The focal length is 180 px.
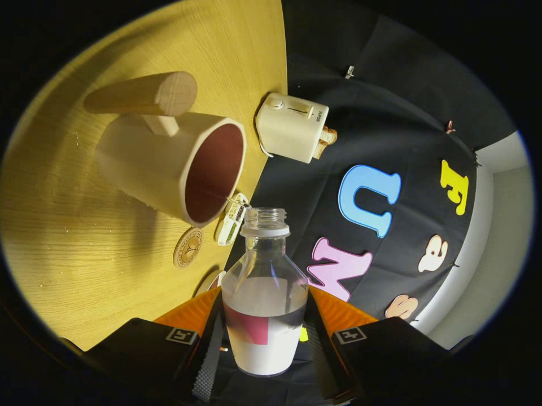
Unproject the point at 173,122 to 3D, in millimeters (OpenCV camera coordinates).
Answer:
(-53, -51, 82)

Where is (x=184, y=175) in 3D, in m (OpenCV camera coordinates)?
(-0.042, -0.016, 0.082)

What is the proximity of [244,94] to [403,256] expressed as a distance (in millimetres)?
942

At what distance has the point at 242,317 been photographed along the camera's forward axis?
0.10 meters

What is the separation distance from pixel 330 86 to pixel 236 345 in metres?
1.09

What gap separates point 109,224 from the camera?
135 millimetres

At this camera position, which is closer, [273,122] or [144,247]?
[144,247]

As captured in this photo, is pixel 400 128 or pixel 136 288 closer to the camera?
pixel 136 288

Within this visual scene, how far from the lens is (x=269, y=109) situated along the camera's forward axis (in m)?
0.41

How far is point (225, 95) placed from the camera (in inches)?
10.91

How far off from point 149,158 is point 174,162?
2.2cm

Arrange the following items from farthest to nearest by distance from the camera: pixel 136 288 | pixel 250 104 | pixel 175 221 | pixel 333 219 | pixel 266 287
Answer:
pixel 333 219 → pixel 250 104 → pixel 175 221 → pixel 136 288 → pixel 266 287

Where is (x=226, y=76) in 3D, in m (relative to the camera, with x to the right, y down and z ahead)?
(-0.078, -0.262, 0.251)

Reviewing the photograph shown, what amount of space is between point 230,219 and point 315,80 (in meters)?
0.90

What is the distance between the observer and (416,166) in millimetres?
703

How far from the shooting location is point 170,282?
261 mm

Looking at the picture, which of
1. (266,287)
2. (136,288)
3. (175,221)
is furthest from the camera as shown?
(175,221)

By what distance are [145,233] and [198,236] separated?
0.14 m

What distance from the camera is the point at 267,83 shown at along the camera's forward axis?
1.404 ft

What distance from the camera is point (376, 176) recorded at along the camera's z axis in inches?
28.23

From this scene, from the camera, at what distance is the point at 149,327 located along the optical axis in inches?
2.19

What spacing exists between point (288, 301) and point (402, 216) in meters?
0.83

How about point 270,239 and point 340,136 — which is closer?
point 270,239
